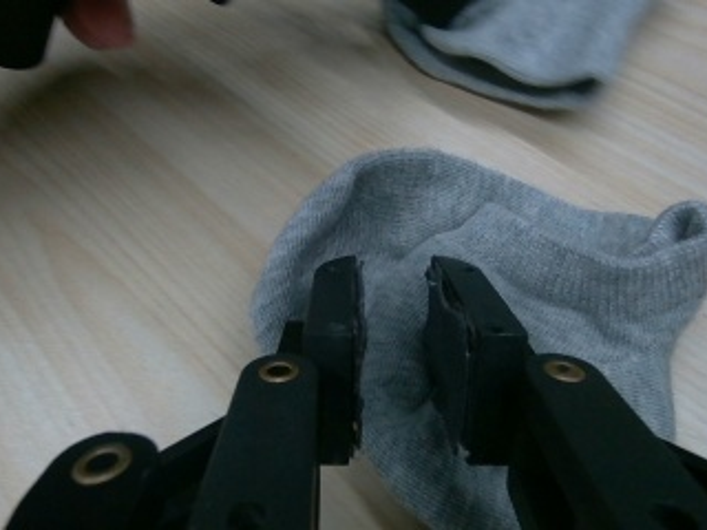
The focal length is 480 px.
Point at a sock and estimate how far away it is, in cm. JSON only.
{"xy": [531, 51], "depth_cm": 13.9}
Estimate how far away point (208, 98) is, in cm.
15.6
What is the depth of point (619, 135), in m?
0.141
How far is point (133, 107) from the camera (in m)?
0.156
